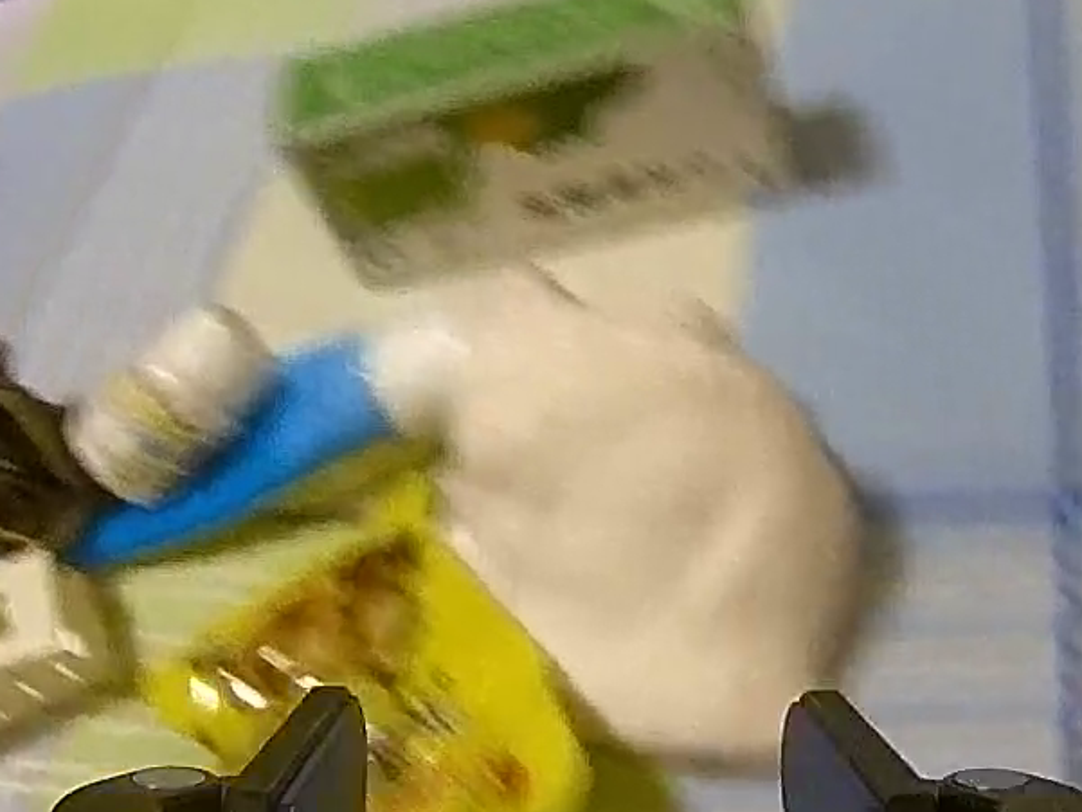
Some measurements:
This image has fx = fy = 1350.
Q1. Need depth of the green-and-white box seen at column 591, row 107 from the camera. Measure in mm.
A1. 304

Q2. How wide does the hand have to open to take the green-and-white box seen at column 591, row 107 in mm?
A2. 61

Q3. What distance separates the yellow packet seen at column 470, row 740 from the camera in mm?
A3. 249

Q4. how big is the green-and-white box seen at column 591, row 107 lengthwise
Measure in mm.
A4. 111

